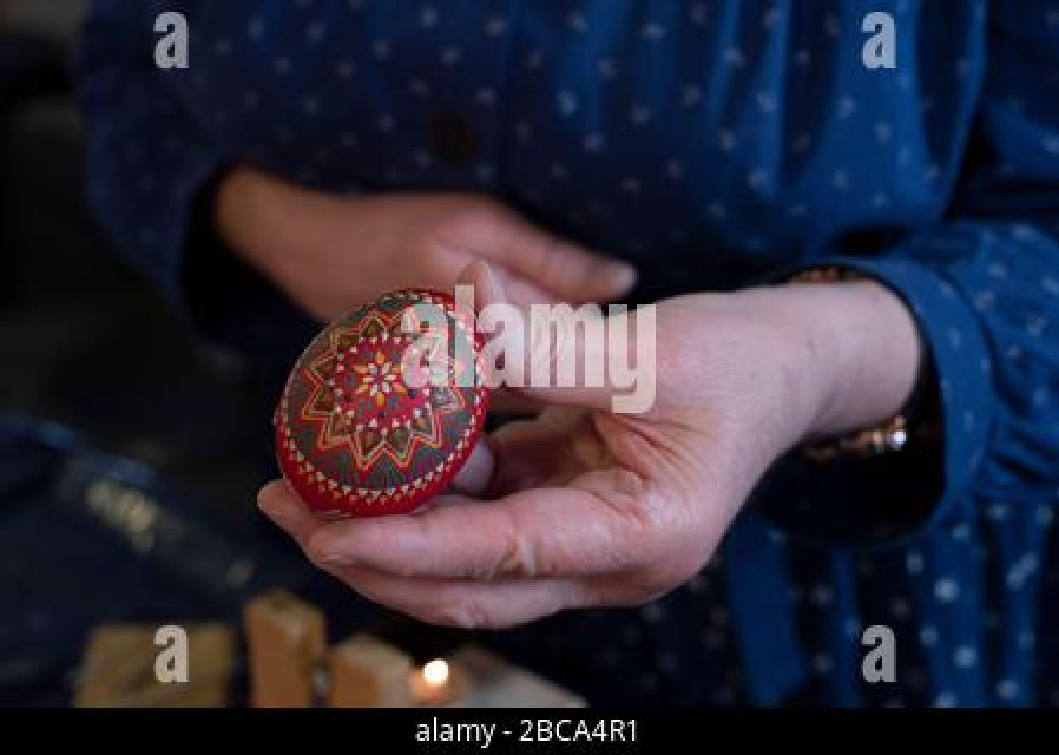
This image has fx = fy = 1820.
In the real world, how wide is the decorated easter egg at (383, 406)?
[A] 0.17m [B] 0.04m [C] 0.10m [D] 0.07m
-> B
